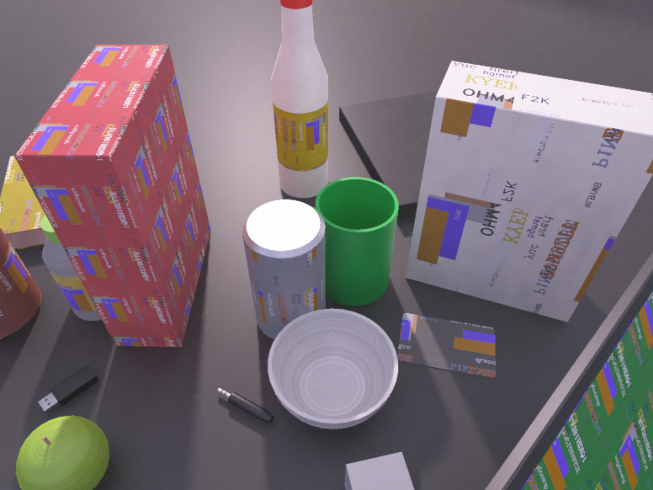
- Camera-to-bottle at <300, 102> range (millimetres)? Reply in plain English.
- That's 521 mm.
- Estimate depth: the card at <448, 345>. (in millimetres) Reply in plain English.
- Estimated at 467 mm.
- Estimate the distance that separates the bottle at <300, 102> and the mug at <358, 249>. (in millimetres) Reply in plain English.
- Estimated: 177 mm.
